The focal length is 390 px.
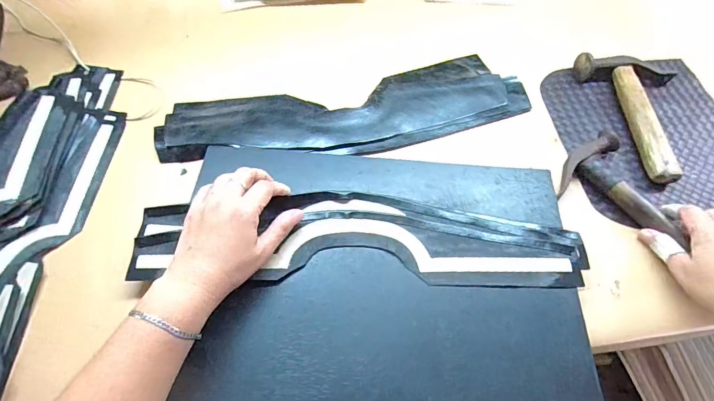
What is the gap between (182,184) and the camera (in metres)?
0.461

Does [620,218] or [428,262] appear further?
[620,218]

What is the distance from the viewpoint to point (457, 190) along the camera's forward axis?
441mm

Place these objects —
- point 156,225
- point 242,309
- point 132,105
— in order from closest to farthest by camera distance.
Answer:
point 242,309 < point 156,225 < point 132,105

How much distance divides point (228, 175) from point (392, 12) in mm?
433

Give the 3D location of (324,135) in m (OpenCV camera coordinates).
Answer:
(-0.040, -0.082, 0.489)

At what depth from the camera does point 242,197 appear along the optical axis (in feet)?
1.183

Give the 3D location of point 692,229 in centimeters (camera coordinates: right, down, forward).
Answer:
(34.3, 3.0, 39.9)

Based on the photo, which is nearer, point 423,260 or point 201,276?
point 201,276

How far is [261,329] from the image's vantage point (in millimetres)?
361

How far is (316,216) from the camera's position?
40.8cm

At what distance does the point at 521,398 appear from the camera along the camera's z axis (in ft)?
1.106

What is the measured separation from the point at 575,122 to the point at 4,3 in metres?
0.865

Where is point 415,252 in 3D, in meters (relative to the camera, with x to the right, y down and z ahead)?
(0.060, 0.053, 0.401)

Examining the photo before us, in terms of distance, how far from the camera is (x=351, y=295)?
379mm

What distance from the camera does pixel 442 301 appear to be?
0.380m

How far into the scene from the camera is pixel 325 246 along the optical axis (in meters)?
0.403

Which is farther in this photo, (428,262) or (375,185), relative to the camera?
(375,185)

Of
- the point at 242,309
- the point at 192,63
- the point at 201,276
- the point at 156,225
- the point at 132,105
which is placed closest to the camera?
the point at 201,276

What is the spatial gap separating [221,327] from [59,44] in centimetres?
52.8

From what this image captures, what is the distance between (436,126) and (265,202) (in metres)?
0.255

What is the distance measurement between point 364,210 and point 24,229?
359 millimetres

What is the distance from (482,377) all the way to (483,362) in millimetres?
13
